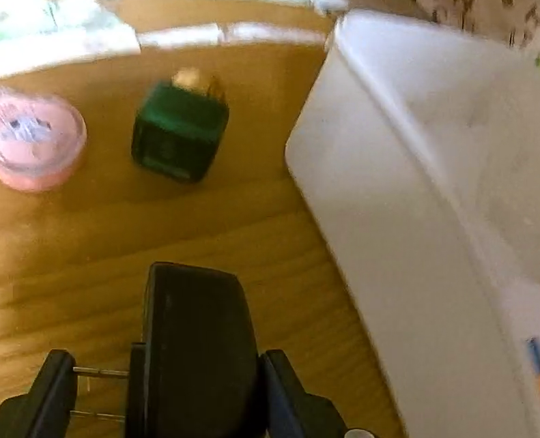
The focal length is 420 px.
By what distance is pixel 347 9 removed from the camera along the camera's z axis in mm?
355

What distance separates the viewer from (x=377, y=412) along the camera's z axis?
18.4 cm

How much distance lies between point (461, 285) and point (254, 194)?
4.36 inches

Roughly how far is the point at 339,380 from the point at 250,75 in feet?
0.603

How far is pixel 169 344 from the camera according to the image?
0.099 meters

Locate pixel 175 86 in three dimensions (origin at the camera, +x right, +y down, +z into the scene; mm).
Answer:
(-39, -59, 177)

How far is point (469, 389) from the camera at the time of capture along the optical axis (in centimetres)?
14.3

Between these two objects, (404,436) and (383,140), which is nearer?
(383,140)

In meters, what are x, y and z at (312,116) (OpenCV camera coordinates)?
(0.021, -0.048, 0.193)

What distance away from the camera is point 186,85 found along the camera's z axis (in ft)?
0.615

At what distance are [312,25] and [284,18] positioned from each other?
25 millimetres

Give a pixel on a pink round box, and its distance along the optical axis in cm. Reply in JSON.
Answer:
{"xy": [33, 136], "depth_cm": 16.0}

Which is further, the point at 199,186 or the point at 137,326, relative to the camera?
the point at 199,186

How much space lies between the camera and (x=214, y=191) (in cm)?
20.2

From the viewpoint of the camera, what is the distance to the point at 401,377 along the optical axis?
178 mm

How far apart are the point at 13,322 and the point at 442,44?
0.260 m

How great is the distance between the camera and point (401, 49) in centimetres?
20.4

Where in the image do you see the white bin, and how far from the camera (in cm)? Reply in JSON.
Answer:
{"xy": [401, 220], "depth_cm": 16.1}

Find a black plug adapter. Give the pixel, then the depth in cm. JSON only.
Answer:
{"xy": [197, 362], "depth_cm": 10.0}

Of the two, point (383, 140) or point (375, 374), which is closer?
point (383, 140)

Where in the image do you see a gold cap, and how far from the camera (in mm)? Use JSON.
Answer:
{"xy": [194, 80], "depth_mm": 191}
